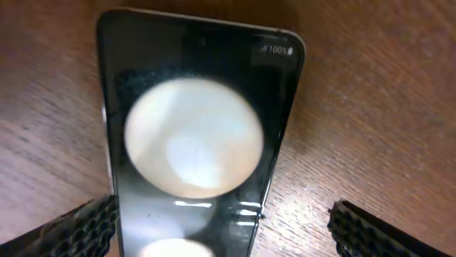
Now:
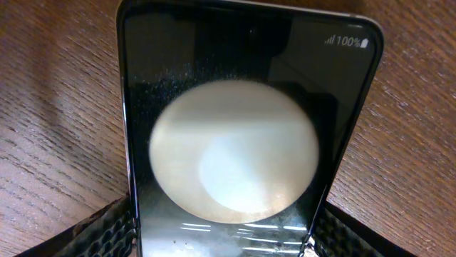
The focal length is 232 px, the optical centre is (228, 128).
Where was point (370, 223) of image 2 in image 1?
[329, 197]
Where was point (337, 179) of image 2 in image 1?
[298, 161]
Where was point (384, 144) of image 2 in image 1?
[333, 131]
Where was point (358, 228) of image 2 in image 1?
on the gripper
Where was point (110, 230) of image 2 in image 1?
on the gripper
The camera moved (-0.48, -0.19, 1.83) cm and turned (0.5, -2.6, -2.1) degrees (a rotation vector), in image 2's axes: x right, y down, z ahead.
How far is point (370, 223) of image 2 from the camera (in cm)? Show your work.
Same point in image 1: (329, 197)
Lens distortion: small
With the camera's turn undone = (329, 197) rotated by (-0.5, 2.6, 2.1) degrees = (339, 205)
Shift in x = 339 − 370 = -31 px
Pixels from centre = 339 − 228 = 111 px
Depth = (focal length × move right − pixels from centre × move ahead) ÷ shift = (232 × (-0.48) − 111 × 1.83) ÷ (-31) = (-111.36 − 203.13) ÷ (-31) = -314.49 ÷ (-31) = 10.1 cm
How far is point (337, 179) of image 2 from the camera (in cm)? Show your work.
Same point in image 1: (298, 161)
Lens distortion: small
With the camera's turn undone = (298, 161) rotated by (-0.5, 2.6, 2.1) degrees = (308, 166)
Shift in x = 308 − 337 = -29 px
Pixels from centre = 308 − 228 = 80 px
Depth = (focal length × move right − pixels from centre × move ahead) ÷ shift = (232 × (-0.48) − 80 × 1.83) ÷ (-29) = (-111.36 − 146.4) ÷ (-29) = -257.76 ÷ (-29) = 8.9 cm
